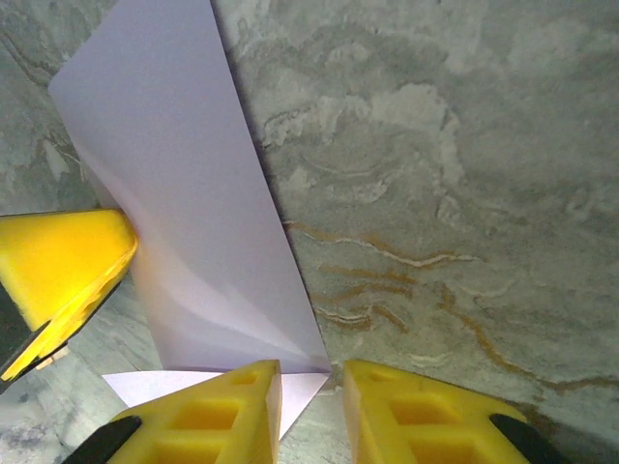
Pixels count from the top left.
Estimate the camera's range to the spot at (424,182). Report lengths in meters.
Roughly 0.063 meters from the viewpoint.
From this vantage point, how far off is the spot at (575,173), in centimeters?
The spot at (575,173) sits about 4.9 centimeters away.
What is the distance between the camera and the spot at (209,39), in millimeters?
That's 81 millimeters.
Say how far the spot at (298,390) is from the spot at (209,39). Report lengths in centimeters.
Around 9.4 centimeters, point to point.
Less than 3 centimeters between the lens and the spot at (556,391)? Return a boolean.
false
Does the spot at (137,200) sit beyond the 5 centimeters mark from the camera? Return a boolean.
true
